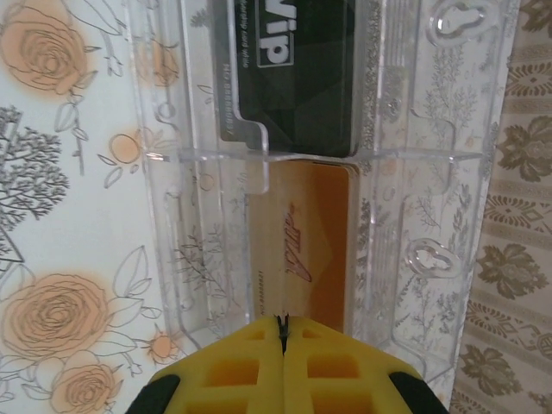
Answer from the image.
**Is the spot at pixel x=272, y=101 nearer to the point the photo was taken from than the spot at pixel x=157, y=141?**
yes

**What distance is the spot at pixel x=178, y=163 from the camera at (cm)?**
15.9

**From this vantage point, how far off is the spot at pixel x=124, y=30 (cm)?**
13.5

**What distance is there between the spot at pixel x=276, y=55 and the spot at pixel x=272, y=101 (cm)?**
1.5

